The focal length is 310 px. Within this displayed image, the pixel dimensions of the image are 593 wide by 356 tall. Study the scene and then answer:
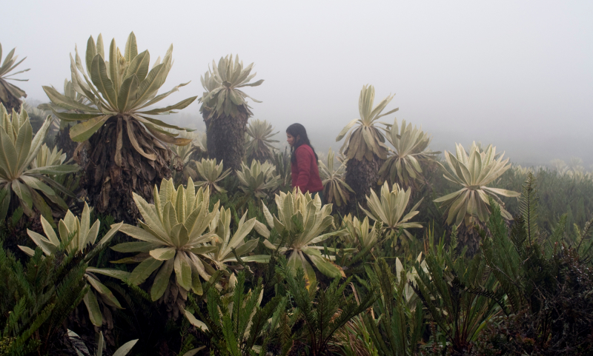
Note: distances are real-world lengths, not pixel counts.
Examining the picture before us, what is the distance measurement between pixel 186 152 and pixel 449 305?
17.4 feet

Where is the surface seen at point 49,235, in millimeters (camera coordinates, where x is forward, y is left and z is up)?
(1763, 1410, -330)

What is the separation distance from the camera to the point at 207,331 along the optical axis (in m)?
1.42

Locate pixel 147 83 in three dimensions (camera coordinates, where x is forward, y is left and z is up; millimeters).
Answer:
(2150, 1039, 660)

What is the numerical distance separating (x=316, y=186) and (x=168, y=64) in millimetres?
3120

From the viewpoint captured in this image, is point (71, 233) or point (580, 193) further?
point (580, 193)

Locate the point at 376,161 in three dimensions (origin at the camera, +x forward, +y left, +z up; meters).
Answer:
(5.32, -1.39, 0.28)

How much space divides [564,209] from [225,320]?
6.52 m

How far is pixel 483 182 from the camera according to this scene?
3.76 meters

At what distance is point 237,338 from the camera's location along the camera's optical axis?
4.10ft

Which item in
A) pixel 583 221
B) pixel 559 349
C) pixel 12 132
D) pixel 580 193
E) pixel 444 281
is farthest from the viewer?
pixel 580 193

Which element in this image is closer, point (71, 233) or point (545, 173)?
point (71, 233)

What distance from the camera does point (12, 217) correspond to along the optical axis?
6.78 ft

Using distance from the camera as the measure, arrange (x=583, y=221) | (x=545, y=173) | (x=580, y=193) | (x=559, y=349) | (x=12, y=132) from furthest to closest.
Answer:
1. (x=545, y=173)
2. (x=580, y=193)
3. (x=583, y=221)
4. (x=12, y=132)
5. (x=559, y=349)

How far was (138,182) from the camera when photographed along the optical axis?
7.59 feet

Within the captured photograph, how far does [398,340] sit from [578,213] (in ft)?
17.0

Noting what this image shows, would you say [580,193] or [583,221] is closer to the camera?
[583,221]

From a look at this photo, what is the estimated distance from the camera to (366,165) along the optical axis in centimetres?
520

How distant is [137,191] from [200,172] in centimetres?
257

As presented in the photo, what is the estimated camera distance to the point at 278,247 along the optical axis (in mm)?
1873

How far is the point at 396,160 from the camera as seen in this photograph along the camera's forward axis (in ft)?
16.9

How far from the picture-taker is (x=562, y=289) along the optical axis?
4.02 feet

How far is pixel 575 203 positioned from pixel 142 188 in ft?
23.0
